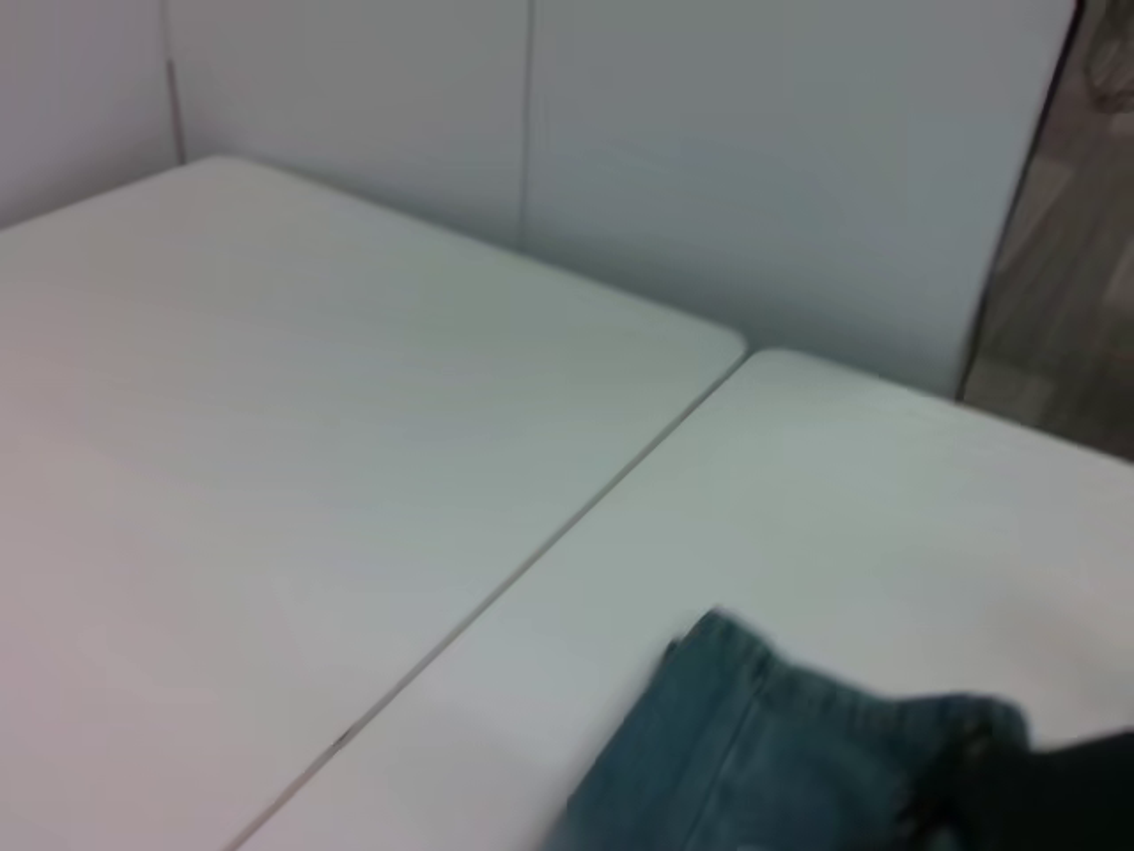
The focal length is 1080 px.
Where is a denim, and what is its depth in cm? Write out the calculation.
Position in the image: (746, 752)
Endpoints: (619, 731), (1025, 731)
Size in the image = 1025 − 619 = 406 px
Real size ≈ 18.9 cm
Distance from the camera = focal length × real size / size in the image = 1080 × 18.9 / 406 = 50.3 cm
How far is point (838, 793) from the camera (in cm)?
48.7
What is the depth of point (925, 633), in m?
0.59
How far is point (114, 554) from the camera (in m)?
0.61
